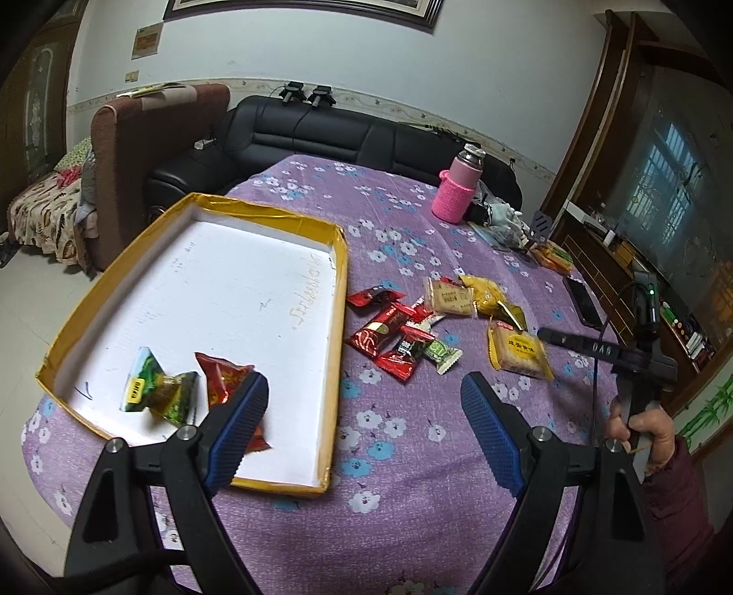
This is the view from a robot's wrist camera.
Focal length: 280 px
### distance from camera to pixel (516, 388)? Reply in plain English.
The picture puts pixel (516, 388) at a depth of 28.4 centimetres.

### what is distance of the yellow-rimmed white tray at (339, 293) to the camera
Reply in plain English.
The yellow-rimmed white tray at (339, 293) appears at a camera distance of 26.8 centimetres.

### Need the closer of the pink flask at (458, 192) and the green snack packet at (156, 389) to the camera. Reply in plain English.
Of the pink flask at (458, 192) and the green snack packet at (156, 389), the one in front from the camera's view is the green snack packet.

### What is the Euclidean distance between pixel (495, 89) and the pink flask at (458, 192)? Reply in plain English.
The direct distance between pixel (495, 89) and the pink flask at (458, 192) works out to 141.9 centimetres.

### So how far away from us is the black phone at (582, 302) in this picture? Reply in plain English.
The distance from the camera to the black phone at (582, 302) is 48.8 centimetres.

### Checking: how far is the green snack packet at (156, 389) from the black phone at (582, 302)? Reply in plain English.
distance from the green snack packet at (156, 389) to the black phone at (582, 302) is roughly 71.5 centimetres

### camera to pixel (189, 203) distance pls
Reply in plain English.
Pixel (189, 203) sits 30.6 centimetres from the camera.

